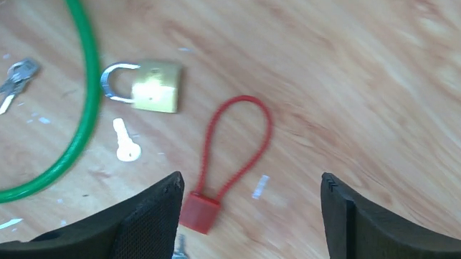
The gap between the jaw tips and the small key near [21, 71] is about 0.277 m.
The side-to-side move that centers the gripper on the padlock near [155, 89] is 0.098 m left.
